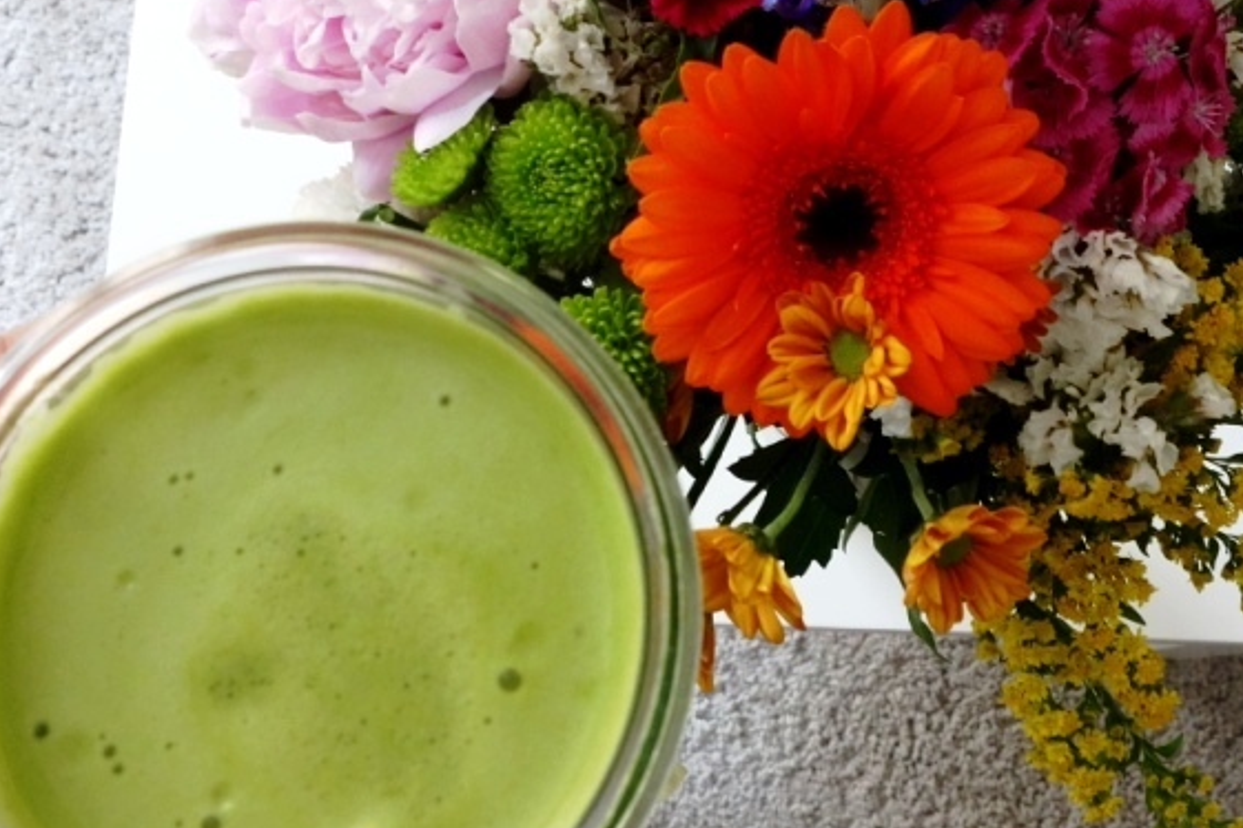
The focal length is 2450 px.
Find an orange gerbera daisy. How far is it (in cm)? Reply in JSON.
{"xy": [843, 207], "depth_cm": 54.3}
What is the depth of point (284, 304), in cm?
54.8
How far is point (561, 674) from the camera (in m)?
0.542
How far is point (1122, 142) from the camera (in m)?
0.550
